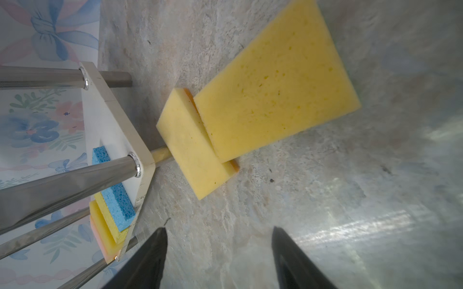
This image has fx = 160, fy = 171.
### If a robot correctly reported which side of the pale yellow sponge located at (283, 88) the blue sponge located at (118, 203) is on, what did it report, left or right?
left

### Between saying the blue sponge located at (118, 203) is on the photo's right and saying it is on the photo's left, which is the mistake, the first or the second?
the first

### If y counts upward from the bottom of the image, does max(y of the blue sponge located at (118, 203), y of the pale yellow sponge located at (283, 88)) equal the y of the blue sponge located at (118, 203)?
no

